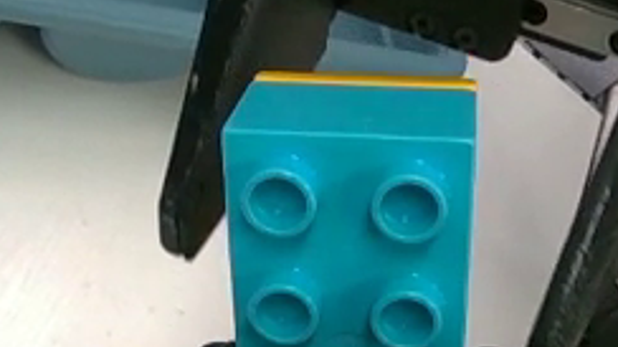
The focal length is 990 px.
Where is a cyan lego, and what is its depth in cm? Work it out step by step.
Position in the image: (350, 173)
Edges: (236, 305), (464, 305)
Size in the image = 464 - 236 = 228 px
Actual size ≈ 2.9 cm
Depth = focal length * actual size / size in the image = 990 * 2.9 / 228 = 12.6 cm
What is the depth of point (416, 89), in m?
0.127
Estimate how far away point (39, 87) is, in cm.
53.2
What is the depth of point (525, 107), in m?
0.780
